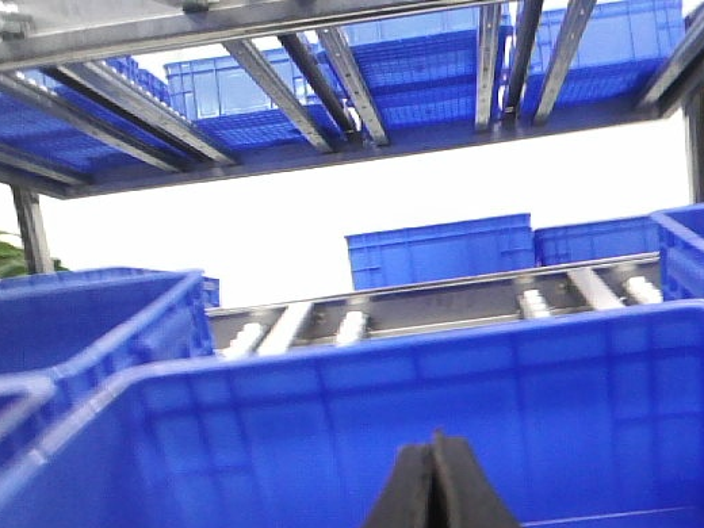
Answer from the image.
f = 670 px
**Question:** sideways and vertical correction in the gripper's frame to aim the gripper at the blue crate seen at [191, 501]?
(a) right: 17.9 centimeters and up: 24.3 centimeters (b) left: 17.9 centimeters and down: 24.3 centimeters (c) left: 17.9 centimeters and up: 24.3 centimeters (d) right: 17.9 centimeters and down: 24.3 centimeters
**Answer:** b

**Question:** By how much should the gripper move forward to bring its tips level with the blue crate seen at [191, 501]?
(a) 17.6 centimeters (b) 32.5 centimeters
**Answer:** b

